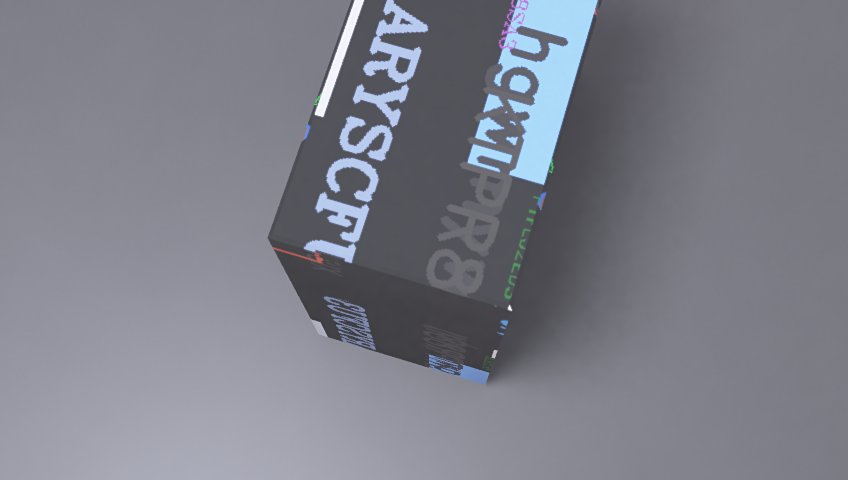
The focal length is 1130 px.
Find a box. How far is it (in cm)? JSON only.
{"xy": [429, 172], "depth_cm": 19.5}
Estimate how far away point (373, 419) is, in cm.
27.9
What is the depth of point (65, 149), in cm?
29.8
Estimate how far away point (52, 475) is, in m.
0.276
